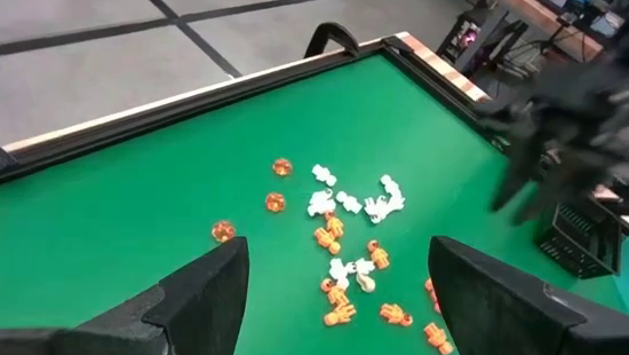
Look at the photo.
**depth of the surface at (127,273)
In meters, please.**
The depth is 0.327 m.

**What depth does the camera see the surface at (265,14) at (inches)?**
It's about 103.0 in away.

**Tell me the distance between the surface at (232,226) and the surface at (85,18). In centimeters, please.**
Best guess: 204.3 cm.

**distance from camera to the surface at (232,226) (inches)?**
Around 15.7 in.

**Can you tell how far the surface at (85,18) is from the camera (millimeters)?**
Around 1890 mm.

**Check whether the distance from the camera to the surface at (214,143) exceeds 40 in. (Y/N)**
N.

